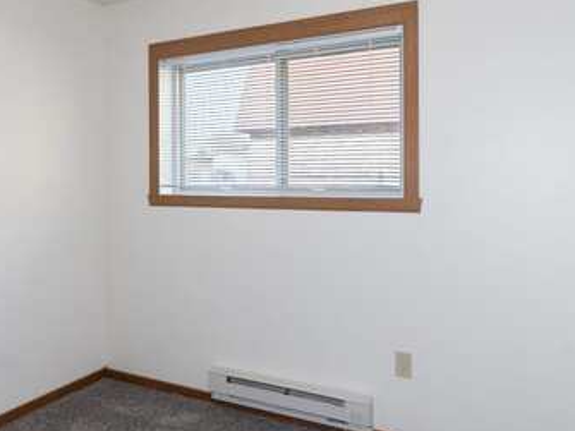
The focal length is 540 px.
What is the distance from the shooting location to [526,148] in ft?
8.03

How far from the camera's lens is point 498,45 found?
248 cm

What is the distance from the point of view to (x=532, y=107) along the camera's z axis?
7.97 feet

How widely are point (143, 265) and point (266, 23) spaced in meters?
1.67

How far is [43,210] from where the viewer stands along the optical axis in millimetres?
3133

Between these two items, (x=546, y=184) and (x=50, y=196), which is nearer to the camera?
(x=546, y=184)

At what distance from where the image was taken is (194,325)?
3.28 m

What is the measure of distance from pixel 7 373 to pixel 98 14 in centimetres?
230

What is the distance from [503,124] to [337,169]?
2.72 feet

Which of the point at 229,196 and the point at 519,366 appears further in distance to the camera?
the point at 229,196

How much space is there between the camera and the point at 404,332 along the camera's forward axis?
2.72m

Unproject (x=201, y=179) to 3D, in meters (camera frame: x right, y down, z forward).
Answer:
(-0.54, -0.22, 3.31)

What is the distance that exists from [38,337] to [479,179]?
102 inches

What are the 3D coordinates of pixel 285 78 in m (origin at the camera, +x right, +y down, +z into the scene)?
(-0.02, -0.77, 3.02)

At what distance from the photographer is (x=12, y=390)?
294 centimetres

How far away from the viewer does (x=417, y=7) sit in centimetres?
262

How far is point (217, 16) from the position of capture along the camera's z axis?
10.2 feet

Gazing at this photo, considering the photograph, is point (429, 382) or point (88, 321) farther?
point (88, 321)

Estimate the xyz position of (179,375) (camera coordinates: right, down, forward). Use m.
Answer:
(-0.68, 1.00, 3.33)

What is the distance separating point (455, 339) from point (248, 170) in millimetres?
1432

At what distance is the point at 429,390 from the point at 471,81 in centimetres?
147
